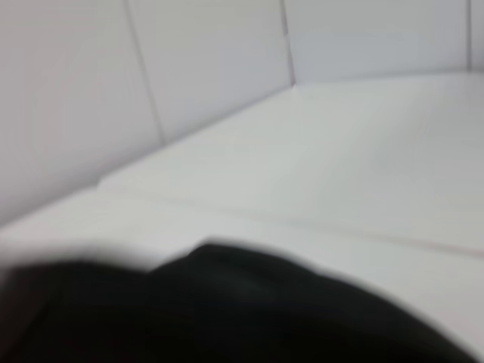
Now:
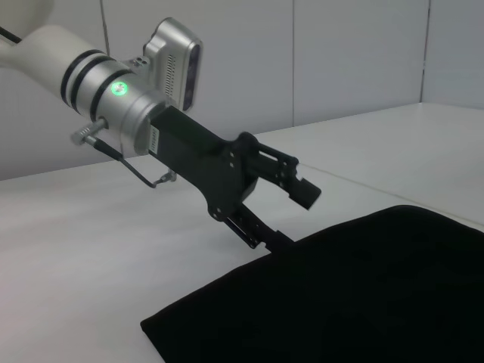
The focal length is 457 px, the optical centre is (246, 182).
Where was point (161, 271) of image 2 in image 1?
out of view
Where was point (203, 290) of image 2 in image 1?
out of view
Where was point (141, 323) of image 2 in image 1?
out of view
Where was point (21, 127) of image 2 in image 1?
out of view
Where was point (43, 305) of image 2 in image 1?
out of view
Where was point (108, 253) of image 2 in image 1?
out of view
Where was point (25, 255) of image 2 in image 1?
out of view
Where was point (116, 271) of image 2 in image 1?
out of view
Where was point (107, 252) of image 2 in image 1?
out of view
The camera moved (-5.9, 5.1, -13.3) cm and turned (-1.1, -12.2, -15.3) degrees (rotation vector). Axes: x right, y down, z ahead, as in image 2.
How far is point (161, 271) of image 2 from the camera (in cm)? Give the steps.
In image 1: out of view, so can't triangulate
Depth ≈ 42.9 cm
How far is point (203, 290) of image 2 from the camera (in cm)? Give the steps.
In image 1: out of view, so can't triangulate
Depth ≈ 38.5 cm
